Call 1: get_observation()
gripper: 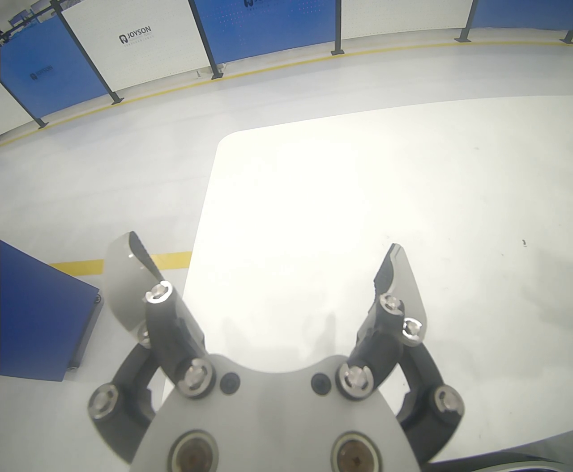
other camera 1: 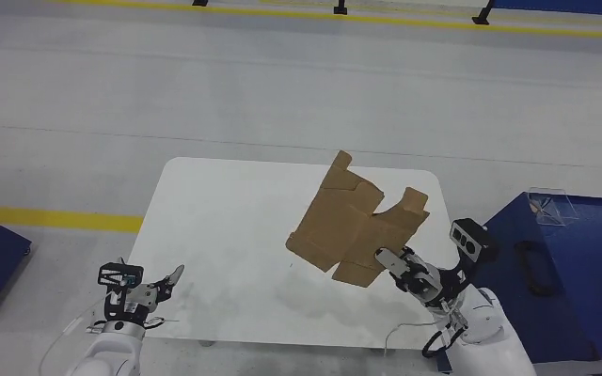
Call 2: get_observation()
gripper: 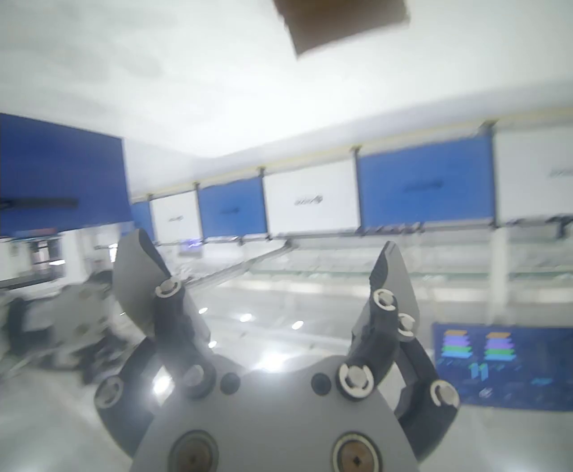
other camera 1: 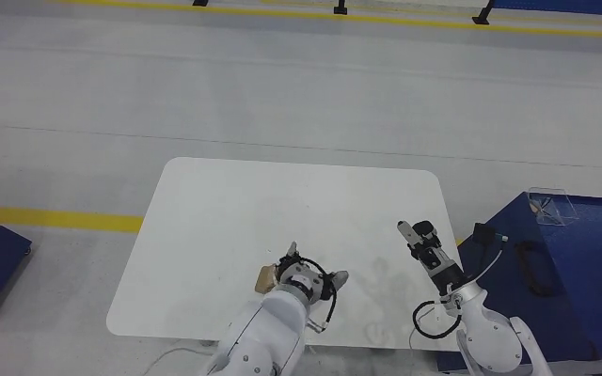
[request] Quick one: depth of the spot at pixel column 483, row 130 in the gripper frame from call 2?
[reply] The spot at pixel column 483, row 130 in the gripper frame from call 2 sits about 234 centimetres away.
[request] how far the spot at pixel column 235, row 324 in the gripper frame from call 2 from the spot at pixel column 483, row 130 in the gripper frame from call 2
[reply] Around 559 centimetres.
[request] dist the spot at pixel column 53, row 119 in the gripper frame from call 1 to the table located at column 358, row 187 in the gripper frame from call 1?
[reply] My estimate is 490 centimetres.
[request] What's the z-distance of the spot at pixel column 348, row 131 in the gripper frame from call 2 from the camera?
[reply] Depth: 226 centimetres.
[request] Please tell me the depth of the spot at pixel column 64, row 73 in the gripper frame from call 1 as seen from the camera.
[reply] Looks like 257 centimetres.
